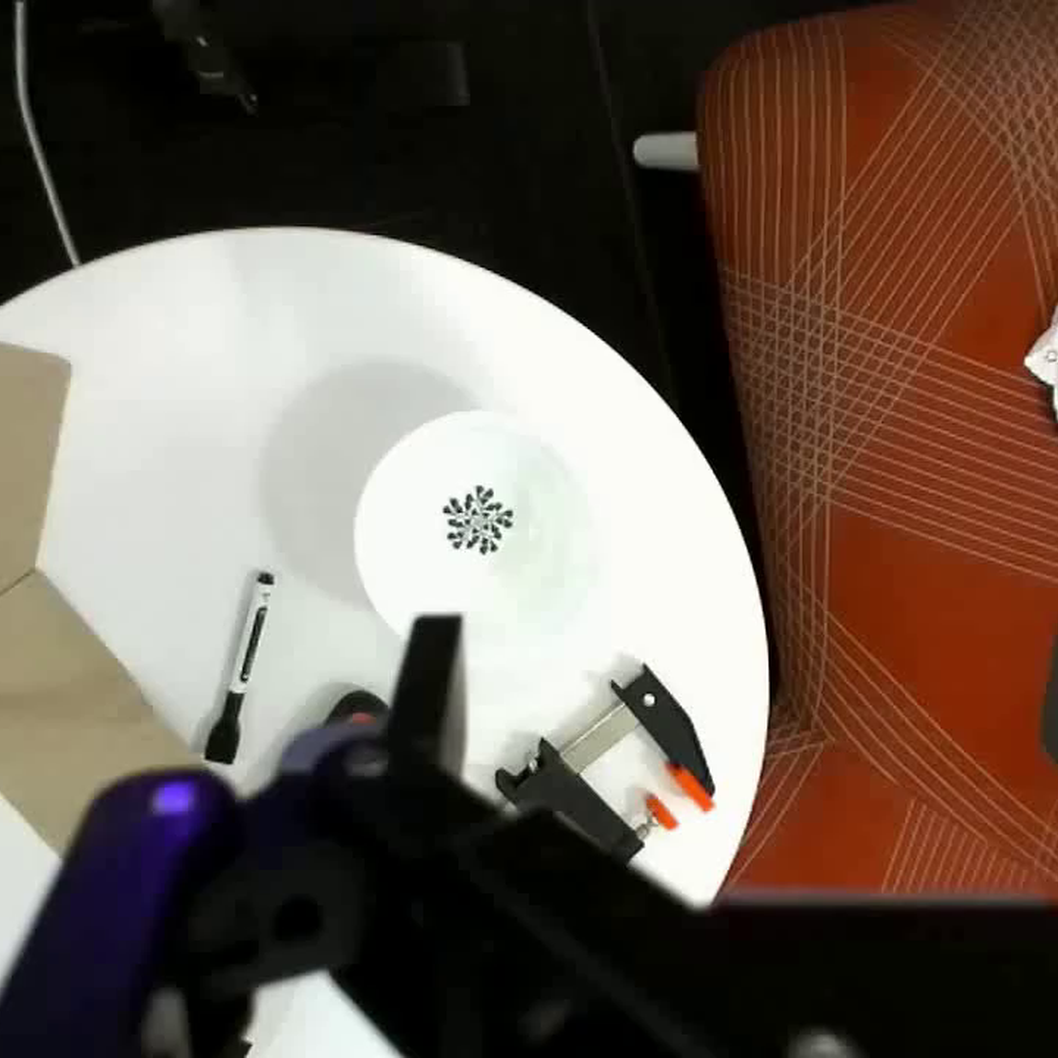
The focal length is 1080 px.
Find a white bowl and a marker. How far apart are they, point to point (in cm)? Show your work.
White bowl: at (472, 534), depth ~ 68.0 cm
Marker: at (224, 739), depth ~ 66.9 cm
Offset in the image plane ~ 20.0 cm
Depth offset = 68.0 - 66.9 = 1.1 cm
Straight-line distance = sqrt(offset in the image plane**2 + depth offset**2) = sqrt(20.0**2 + 1.1**2) = 20.0 cm
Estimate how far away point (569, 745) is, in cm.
71.8
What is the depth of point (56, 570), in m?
0.636
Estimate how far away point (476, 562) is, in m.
0.681
